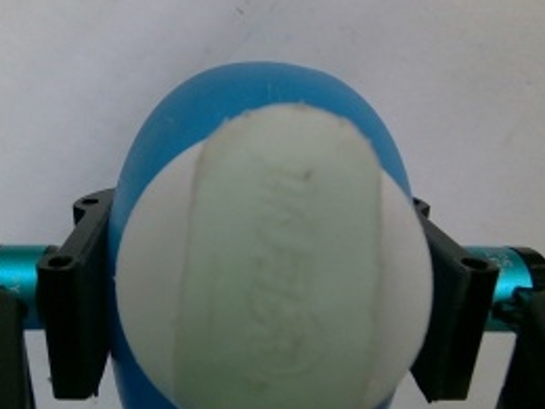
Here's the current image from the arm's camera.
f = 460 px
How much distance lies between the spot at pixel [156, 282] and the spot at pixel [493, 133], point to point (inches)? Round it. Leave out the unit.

10

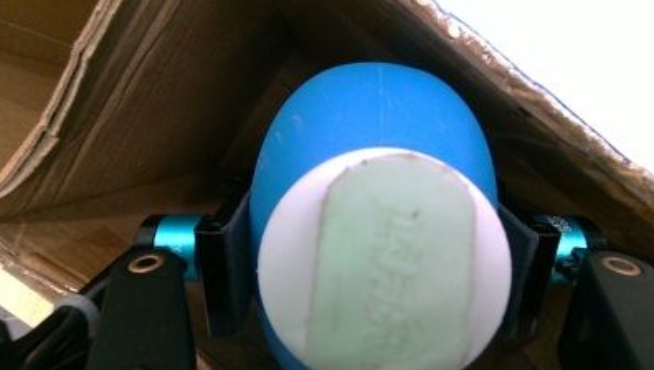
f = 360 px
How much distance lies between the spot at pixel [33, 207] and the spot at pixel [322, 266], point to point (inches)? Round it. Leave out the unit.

3

